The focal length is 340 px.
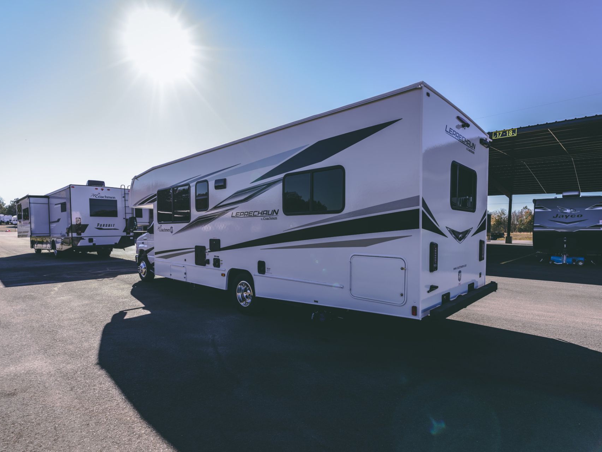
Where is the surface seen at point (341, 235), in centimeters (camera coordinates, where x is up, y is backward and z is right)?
(-13, -480, 56)

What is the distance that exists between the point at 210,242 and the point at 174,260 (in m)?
1.72

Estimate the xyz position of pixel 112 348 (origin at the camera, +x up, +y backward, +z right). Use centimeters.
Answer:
(-172, -477, -265)

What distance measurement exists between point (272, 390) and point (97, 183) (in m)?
15.3

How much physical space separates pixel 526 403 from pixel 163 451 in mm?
3326

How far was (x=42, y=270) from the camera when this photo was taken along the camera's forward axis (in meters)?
12.4

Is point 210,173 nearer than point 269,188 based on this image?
No

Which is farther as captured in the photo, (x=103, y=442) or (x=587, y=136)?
(x=587, y=136)

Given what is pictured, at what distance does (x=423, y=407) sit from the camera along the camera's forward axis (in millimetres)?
3274

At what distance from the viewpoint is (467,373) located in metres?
4.03

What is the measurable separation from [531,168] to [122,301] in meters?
28.6

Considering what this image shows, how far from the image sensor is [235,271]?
6626mm

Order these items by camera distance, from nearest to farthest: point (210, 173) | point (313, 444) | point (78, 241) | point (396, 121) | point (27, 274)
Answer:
point (313, 444) → point (396, 121) → point (210, 173) → point (27, 274) → point (78, 241)

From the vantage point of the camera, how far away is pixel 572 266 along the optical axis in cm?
1456

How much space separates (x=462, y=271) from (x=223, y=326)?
3932 mm

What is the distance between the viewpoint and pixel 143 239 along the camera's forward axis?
9.86 m

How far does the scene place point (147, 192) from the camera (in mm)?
9169

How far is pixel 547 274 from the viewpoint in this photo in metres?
12.0

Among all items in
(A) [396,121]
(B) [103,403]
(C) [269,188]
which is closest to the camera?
(B) [103,403]

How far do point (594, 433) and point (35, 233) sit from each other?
72.2 feet

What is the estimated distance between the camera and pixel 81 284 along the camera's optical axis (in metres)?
9.66

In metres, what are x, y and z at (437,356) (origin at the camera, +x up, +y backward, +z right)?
(-1.69, -4.50, 1.77)
